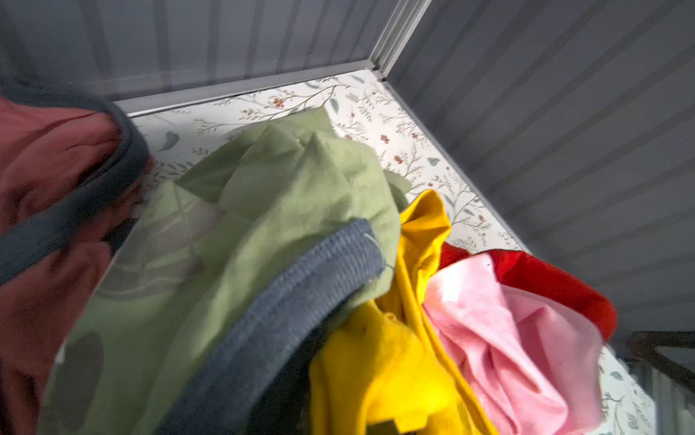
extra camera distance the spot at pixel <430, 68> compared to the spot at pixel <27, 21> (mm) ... 344
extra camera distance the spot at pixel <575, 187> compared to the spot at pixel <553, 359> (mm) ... 262
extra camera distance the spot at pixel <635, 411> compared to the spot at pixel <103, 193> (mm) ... 227
